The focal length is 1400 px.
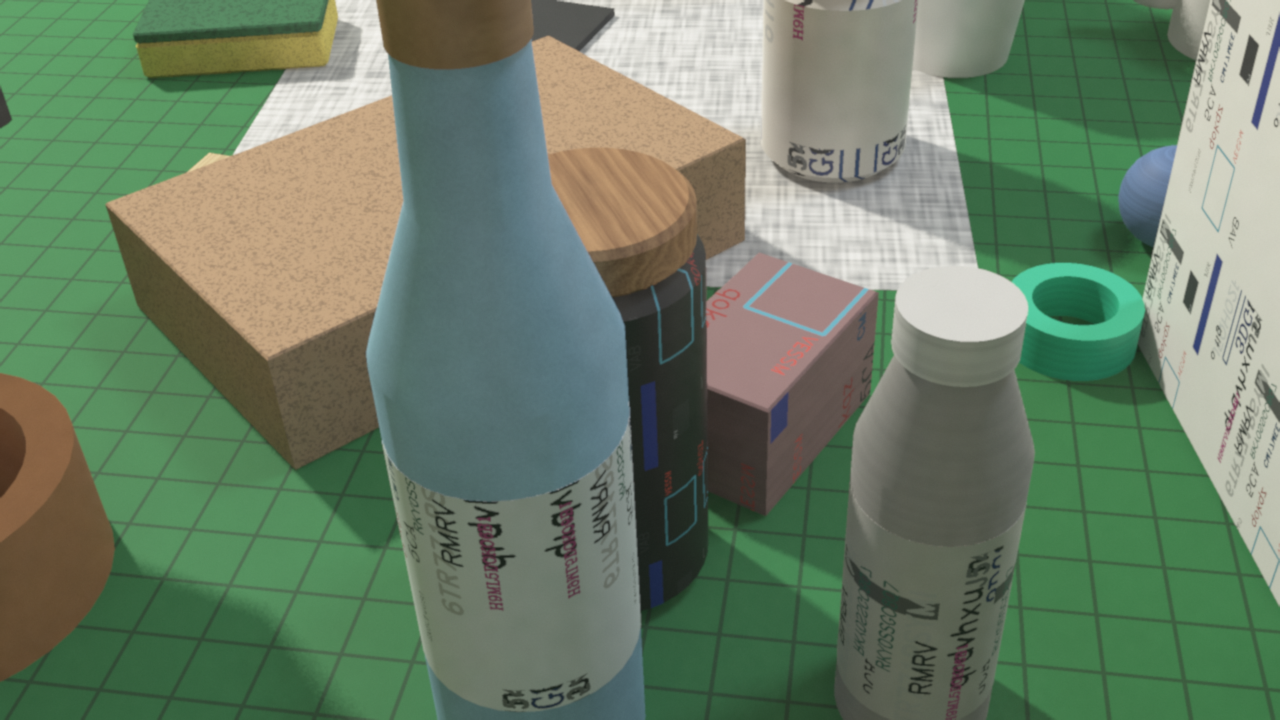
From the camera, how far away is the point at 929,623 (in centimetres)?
35.9

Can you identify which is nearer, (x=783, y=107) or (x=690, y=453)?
(x=690, y=453)

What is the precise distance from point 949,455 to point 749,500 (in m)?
0.15

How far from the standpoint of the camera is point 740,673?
0.42 meters

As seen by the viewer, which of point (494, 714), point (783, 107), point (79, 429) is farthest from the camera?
point (783, 107)

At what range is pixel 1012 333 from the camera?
1.034ft

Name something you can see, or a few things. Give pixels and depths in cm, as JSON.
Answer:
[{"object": "bottle", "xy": [936, 504], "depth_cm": 33.4}]

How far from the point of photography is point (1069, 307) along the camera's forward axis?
551mm

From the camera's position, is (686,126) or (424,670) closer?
(424,670)

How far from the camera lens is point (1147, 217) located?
22.34 inches

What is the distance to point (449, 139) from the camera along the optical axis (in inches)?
10.89

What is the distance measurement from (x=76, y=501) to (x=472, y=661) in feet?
0.53

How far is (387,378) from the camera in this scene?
0.31m

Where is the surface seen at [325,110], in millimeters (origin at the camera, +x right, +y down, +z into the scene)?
(-160, -127, 713)

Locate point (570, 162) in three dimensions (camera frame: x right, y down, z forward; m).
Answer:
(-0.019, -0.055, 0.390)

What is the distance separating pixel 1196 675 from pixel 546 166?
0.26 metres

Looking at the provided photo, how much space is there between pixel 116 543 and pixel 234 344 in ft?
0.26

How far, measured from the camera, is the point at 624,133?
0.58 metres
